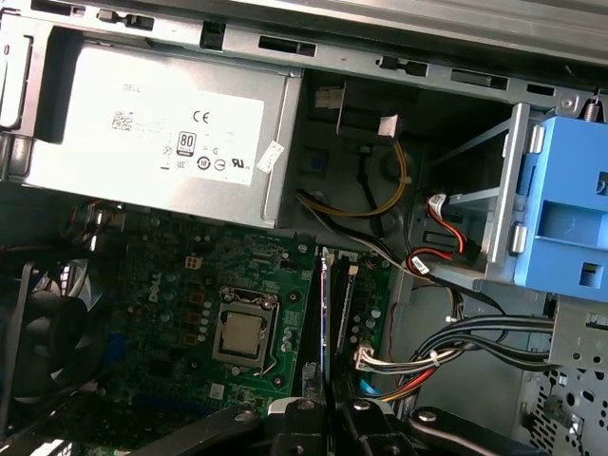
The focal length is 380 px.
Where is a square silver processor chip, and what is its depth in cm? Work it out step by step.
Pixel: (241, 330)
Edge pixels: (238, 352), (245, 315)
Size in the image = √((245 - 238)² + (352 - 315)²) = 38 px
True size ≈ 3.3 cm
Distance = focal length × true size / size in the image = 380 × 3.3 / 38 = 33.0 cm
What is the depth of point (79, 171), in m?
0.189
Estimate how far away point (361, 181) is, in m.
0.336
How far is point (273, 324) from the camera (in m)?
0.325
